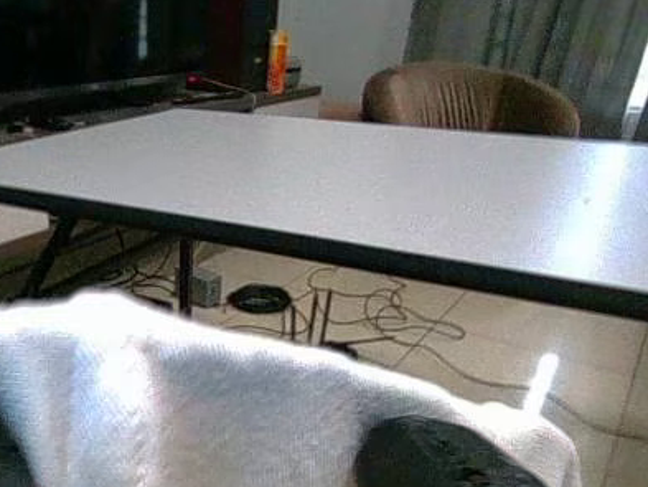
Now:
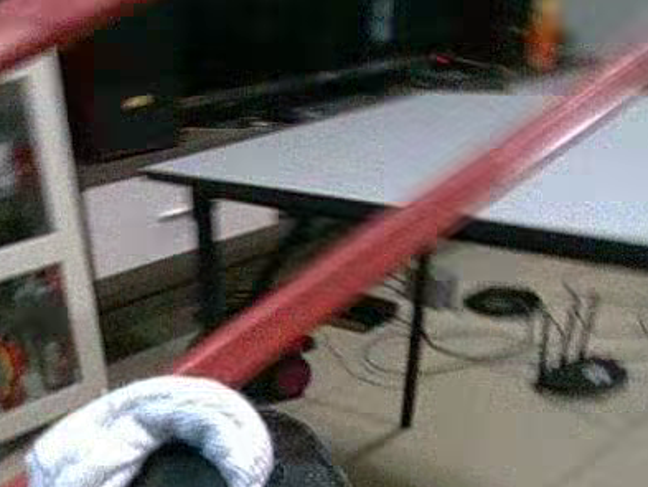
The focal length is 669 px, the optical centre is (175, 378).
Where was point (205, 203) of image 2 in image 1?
out of view
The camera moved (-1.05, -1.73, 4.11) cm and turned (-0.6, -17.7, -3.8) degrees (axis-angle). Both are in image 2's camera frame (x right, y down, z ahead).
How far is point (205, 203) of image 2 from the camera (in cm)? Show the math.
Match in image 1: out of view, so can't triangulate
Depth ~ 92.0 cm
